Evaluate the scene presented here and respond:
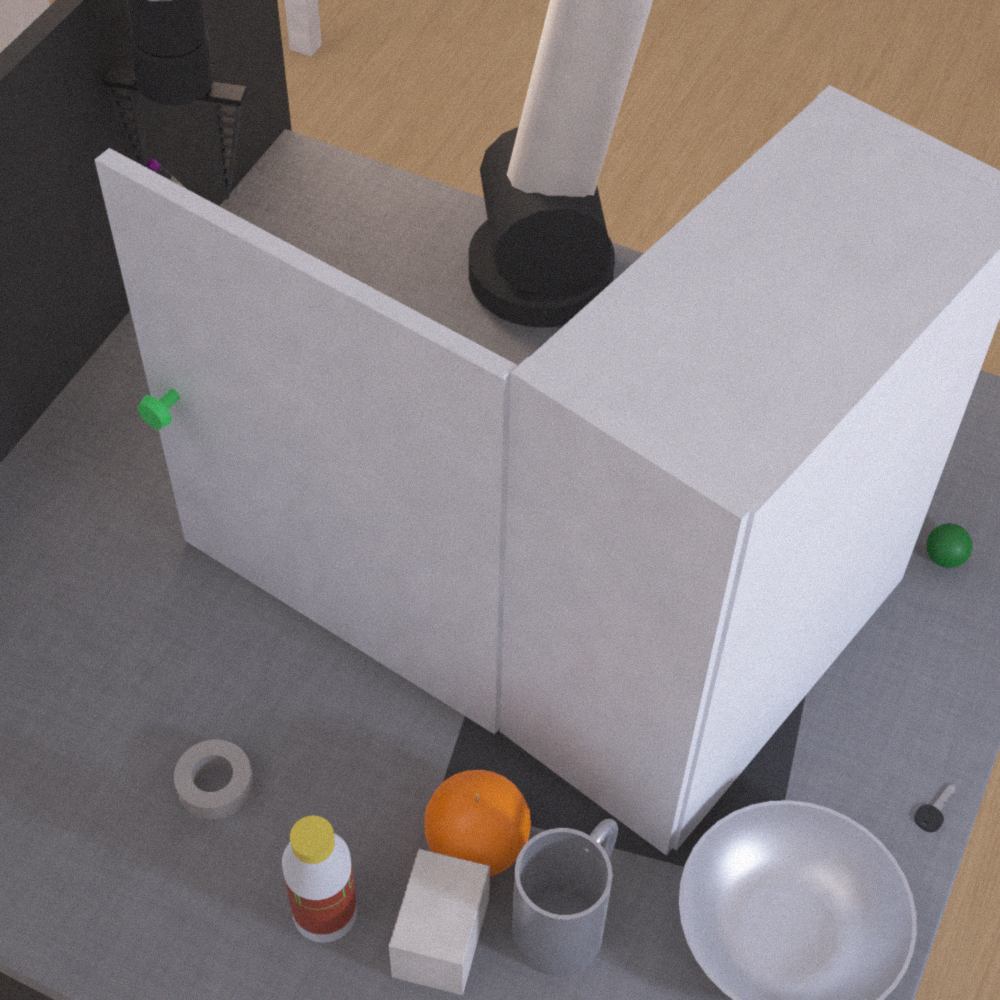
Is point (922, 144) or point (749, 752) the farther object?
point (749, 752)

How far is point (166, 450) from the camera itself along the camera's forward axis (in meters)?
1.329

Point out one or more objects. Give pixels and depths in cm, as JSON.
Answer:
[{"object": "ball", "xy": [949, 545], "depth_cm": 140.4}, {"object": "box", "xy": [439, 921], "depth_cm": 116.9}]

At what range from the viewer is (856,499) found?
1108mm

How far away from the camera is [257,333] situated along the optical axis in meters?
1.115

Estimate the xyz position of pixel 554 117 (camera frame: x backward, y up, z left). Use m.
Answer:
(-1.431, 0.331, -0.047)

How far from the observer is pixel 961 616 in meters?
1.402

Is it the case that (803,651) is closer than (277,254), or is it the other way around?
(277,254)

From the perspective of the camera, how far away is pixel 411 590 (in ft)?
4.063

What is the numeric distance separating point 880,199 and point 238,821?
0.664 meters

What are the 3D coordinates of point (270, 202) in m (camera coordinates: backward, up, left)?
(-1.692, 0.305, 0.235)

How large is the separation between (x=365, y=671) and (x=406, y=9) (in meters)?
2.252

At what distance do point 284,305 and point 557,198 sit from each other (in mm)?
487

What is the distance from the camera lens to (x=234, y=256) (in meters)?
1.065

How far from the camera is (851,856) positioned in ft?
4.077

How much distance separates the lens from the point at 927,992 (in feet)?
6.949

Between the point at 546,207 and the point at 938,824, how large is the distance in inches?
24.73

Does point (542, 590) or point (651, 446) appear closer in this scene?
point (651, 446)
